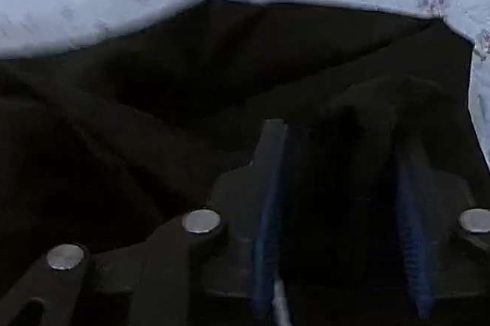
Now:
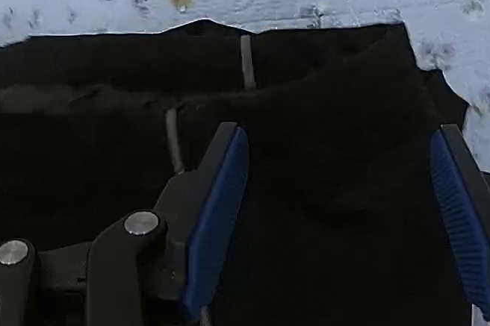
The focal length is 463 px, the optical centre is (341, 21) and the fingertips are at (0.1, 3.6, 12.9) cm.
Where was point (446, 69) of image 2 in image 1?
[444, 17]
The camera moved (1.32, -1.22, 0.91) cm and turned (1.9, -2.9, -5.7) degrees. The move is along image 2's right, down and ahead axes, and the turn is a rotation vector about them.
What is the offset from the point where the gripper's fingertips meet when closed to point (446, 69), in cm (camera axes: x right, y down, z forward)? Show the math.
Match in image 1: (444, 17)
Lens distortion: small
Corrected for the turn = (444, 17) rotated by (-1.9, 2.9, 5.7) degrees = (468, 44)
Disparity in y = 44 - 69 = -25 px
Pixels from centre = 44 - 21 = 23 px
Depth = (focal length · move down - pixels from centre · move ahead) / disparity = (463 · (-1.22) - 23 · 0.91) / (-25) = (-564.86 - 20.93) / (-25) = -585.79 / (-25) = 23.4 cm
Right of the camera = (x - centre x) · depth / focal length = (446 - 341) · 23.4 / 463 = 5.3 cm
Down from the camera = (y - centre y) · depth / focal length = (69 - 21) · 23.4 / 463 = 2.4 cm
Offset = (right, down, depth) - fingertips = (5.3, 2.4, 23.4) - (0.1, 3.6, 12.9) = (5.2, -1.2, 10.5) cm
Would closing now pinch that exact spot? no
